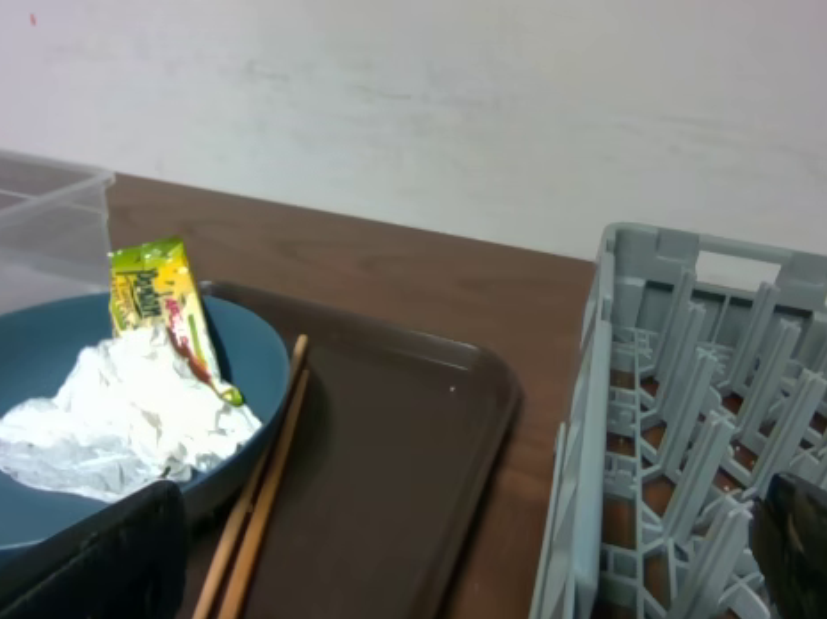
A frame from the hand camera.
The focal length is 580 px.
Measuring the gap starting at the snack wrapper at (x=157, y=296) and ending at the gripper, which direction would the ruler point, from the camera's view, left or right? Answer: right
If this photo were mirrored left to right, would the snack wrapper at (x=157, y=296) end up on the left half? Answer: no
